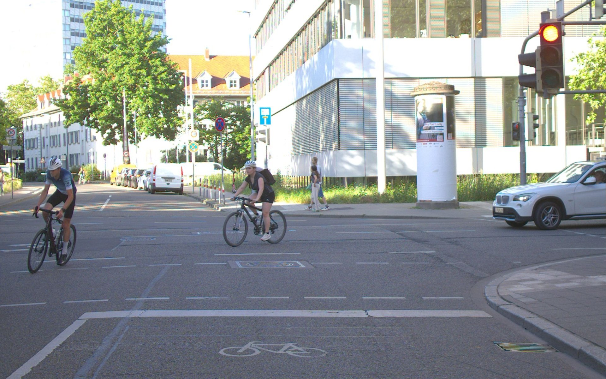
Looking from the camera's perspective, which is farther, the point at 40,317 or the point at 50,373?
the point at 40,317

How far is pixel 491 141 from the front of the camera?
4778 centimetres

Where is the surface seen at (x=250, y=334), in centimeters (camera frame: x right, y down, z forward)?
(-47, 138, 1009)

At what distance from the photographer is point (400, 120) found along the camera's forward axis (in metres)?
47.3

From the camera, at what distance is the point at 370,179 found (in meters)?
48.0

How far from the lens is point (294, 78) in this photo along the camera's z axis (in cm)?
7172

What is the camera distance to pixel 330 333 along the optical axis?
33.5 feet

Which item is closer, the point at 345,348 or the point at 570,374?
the point at 570,374

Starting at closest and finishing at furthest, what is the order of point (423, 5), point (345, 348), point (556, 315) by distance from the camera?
point (345, 348)
point (556, 315)
point (423, 5)

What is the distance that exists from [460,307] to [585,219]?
12960 mm

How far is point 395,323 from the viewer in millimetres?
10956

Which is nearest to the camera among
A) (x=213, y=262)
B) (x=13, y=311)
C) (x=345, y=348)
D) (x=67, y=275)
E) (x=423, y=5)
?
(x=345, y=348)

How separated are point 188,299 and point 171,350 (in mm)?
3435

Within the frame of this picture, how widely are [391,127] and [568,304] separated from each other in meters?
31.7

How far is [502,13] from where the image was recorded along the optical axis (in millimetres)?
47779

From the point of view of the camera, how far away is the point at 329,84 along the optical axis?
51374 millimetres

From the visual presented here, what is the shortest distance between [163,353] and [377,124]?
127 feet

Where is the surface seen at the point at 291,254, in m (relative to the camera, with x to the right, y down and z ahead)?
(-0.17, 1.18, 18.62)

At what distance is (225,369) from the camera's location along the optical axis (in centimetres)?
836

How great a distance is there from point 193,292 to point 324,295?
5.25 feet

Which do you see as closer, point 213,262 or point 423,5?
point 213,262

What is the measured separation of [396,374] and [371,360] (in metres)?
0.59

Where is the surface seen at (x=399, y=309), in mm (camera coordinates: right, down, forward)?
(1089, 1360, 11998)
